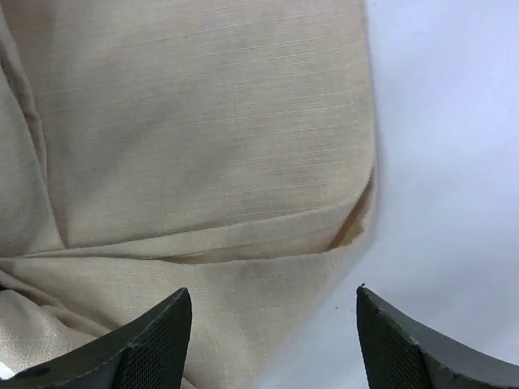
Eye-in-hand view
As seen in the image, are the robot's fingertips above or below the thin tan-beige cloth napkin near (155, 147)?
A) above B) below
B
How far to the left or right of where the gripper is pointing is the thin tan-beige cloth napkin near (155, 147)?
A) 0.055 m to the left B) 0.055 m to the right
A
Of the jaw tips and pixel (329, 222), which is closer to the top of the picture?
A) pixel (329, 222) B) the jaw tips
A
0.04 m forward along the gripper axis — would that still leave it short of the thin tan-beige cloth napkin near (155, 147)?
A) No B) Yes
B
